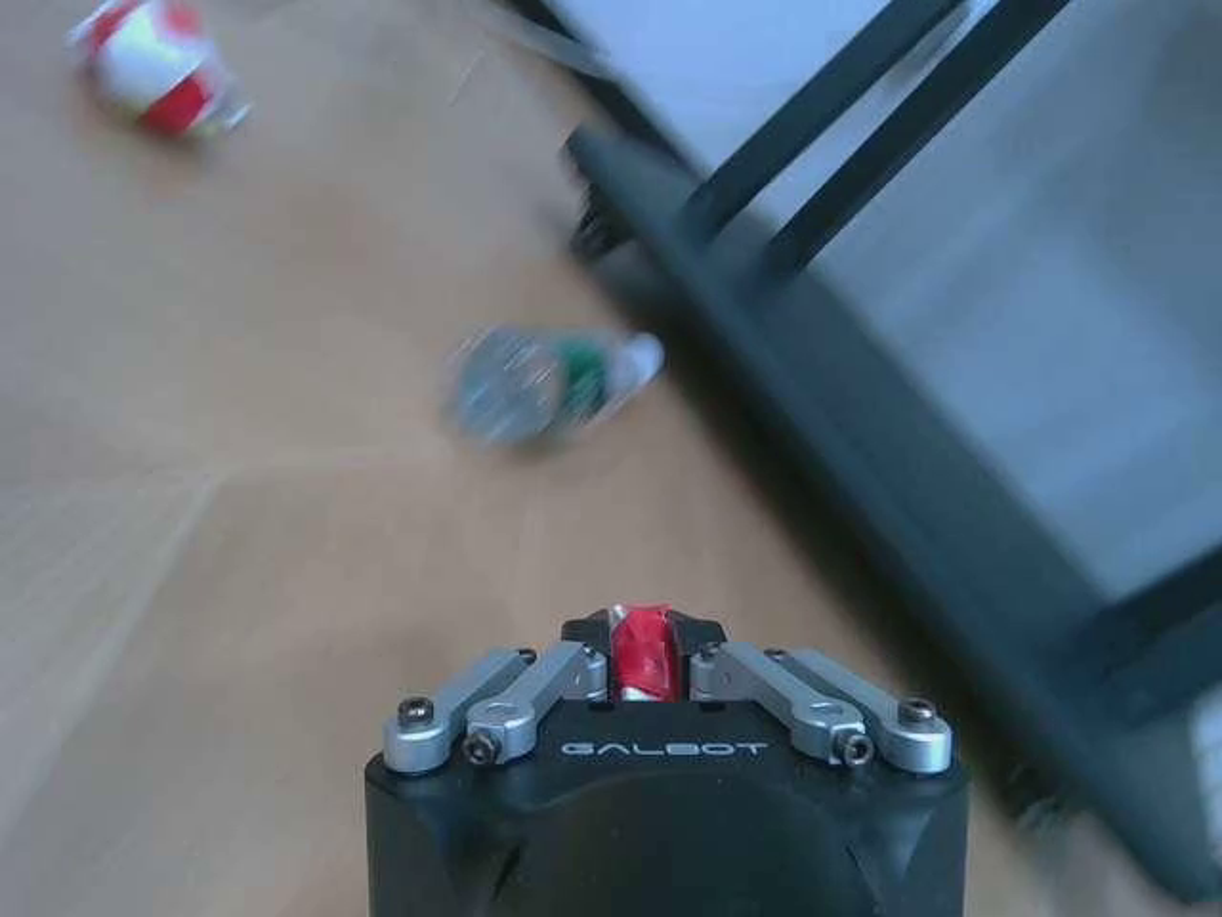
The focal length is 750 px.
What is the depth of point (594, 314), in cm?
62.1
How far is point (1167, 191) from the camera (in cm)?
76.2
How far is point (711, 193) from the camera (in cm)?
69.4
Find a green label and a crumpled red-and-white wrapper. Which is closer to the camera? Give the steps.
Green label: at (579, 379), depth ≈ 41.0 cm
Crumpled red-and-white wrapper: at (155, 65), depth ≈ 36.3 cm
Compare the depths: 36.3 < 41.0
Closer: crumpled red-and-white wrapper
